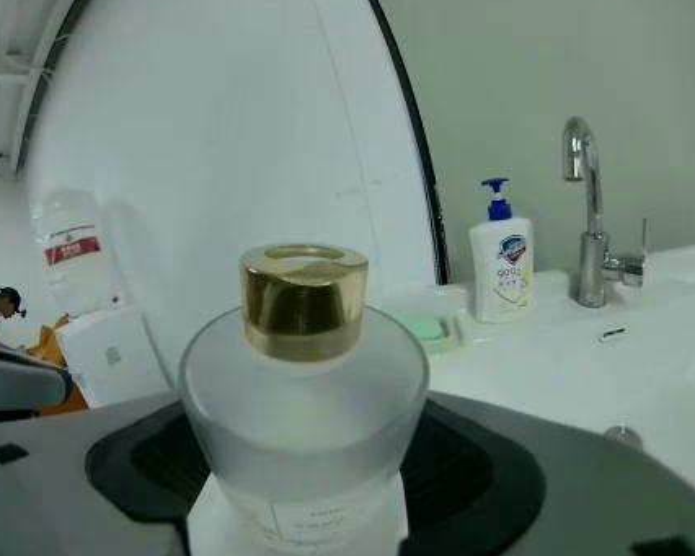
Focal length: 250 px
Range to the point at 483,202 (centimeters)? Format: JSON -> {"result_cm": 48.0}
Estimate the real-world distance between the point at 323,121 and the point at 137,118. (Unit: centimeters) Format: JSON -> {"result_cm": 68.6}
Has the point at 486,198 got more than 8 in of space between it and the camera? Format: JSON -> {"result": true}
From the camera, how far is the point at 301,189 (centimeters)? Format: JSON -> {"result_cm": 45.8}
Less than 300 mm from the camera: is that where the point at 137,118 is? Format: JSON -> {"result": false}
